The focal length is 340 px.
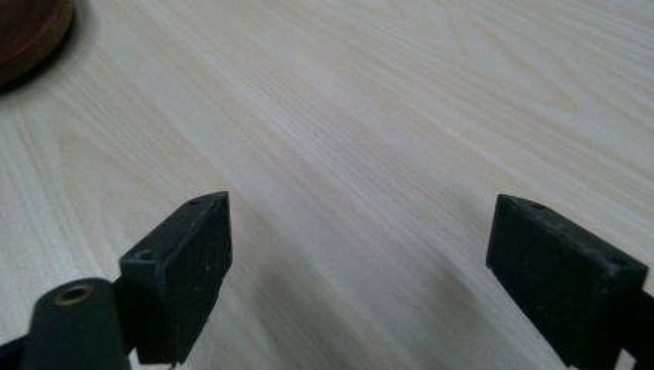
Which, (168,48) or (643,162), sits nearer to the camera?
(643,162)

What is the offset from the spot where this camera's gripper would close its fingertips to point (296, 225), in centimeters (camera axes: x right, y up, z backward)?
(-2.0, -0.8, -1.0)

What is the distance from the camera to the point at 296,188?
0.424 ft

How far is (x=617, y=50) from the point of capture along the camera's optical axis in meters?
0.17

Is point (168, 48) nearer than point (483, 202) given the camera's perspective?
No

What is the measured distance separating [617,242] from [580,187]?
0.02 m

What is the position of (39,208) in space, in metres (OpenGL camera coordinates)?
(-0.108, -0.009, -0.125)

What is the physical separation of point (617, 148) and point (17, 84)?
0.27 m

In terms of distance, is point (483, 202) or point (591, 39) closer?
point (483, 202)

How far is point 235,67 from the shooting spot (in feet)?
0.53

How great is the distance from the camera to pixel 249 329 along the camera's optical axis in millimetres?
105

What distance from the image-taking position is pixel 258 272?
114 millimetres

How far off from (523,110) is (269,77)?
0.381 ft

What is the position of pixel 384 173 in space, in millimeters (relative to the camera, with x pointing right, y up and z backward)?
(23, 4, -133)

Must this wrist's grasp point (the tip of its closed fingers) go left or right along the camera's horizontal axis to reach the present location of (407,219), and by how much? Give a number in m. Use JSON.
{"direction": "right", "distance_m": 0.021}

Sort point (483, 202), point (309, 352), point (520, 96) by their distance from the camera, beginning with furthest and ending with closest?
point (520, 96) > point (483, 202) > point (309, 352)

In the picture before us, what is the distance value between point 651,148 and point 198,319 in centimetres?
18.2

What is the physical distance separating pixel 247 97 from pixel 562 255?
0.13m

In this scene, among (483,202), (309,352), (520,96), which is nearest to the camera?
(309,352)

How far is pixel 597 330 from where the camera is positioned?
6.0cm

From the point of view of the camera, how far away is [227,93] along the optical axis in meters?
0.15

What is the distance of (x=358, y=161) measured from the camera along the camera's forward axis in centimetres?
13.5

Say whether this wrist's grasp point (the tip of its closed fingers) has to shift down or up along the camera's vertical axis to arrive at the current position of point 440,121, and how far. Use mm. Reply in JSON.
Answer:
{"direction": "up", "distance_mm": 34}

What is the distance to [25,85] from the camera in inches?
6.11

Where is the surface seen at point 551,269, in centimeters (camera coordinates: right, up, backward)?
(4.6, -1.7, -6.9)

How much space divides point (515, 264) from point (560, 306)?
0.01 m

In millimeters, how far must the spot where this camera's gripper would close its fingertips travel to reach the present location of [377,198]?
18
